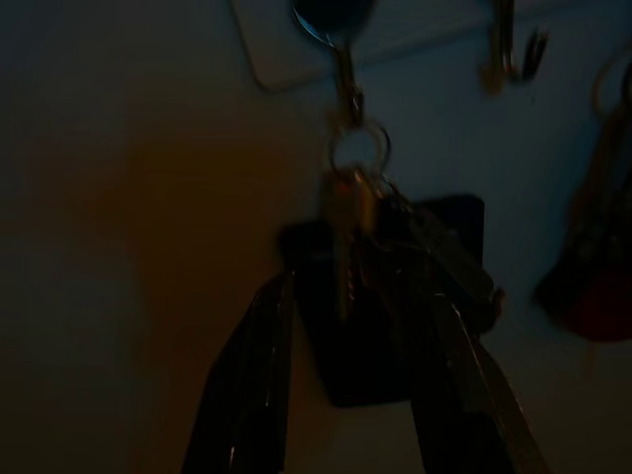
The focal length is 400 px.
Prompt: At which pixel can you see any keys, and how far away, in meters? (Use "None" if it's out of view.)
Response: x=359, y=222, 0.113 m

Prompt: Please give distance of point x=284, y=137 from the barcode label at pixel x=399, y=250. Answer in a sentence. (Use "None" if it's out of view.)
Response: None

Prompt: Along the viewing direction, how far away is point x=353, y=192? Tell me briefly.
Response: 0.115 m, roughly.

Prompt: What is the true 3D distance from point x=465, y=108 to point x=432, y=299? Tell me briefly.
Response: Close to 0.060 m.

